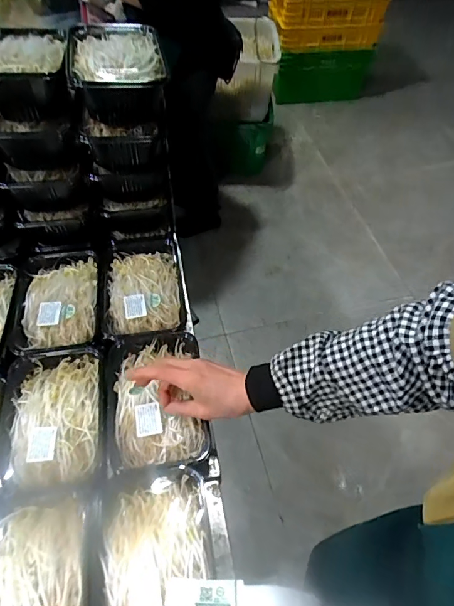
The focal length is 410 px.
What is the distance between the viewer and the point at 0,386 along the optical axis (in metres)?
0.549

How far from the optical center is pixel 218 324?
167.0 cm

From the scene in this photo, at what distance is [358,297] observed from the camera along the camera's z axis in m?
1.666

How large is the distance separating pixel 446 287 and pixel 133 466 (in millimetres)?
395

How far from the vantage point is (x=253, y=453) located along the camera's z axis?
135.8cm

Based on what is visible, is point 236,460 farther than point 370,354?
Yes

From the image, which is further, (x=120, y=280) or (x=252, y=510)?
(x=252, y=510)

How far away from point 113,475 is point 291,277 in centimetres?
140.2

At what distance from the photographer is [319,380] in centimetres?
43.5

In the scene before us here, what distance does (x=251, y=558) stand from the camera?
1194 mm

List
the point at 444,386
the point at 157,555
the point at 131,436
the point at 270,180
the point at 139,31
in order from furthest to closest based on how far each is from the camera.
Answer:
the point at 270,180, the point at 139,31, the point at 131,436, the point at 157,555, the point at 444,386

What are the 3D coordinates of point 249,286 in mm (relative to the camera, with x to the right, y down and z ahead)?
(96, -70, 1744)

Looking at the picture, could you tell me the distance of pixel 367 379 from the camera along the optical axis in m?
0.418

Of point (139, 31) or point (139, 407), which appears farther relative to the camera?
point (139, 31)

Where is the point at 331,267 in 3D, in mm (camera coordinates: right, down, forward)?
(468, -159, 1855)

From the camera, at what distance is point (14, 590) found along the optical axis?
412mm

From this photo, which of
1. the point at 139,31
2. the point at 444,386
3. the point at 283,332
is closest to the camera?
the point at 444,386

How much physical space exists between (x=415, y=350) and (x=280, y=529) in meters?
1.094

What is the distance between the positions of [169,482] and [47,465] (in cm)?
14.3

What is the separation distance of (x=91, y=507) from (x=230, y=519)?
911 millimetres

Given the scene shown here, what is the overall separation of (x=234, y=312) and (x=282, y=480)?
66.6cm

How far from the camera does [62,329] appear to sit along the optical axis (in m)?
0.595

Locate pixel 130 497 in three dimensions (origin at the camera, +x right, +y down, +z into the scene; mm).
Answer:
(-112, 226, 483)
